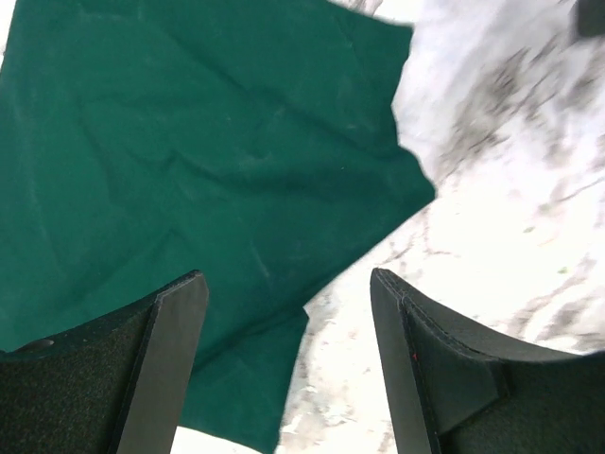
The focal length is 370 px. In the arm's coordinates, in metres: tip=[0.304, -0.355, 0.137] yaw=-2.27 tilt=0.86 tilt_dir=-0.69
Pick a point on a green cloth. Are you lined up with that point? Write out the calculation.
Green cloth: at (211, 136)
Going straight down, the gripper lands at: (293, 265)
Gap right in the picture ≈ -0.044 m
Gap up in the picture ≈ 0.070 m
Picture right, in the arm's axes = (cos(yaw), sin(yaw)) = (cos(-2.27), sin(-2.27)) = (-0.644, -0.765)
Picture up, in the arm's axes = (-sin(yaw), cos(yaw)) = (0.765, -0.644)
Move = gap right · picture right + gap up · picture up = -0.044 · (-0.644, -0.765) + 0.070 · (0.765, -0.644) = (0.082, -0.011) m
Goal = tip + move = (0.304, -0.355) + (0.082, -0.011) = (0.386, -0.366) m
Distance to move = √(0.082² + (-0.011)²) = 0.083 m
Lined up (within 0.02 m)? 0.083 ≥ 0.02, so no
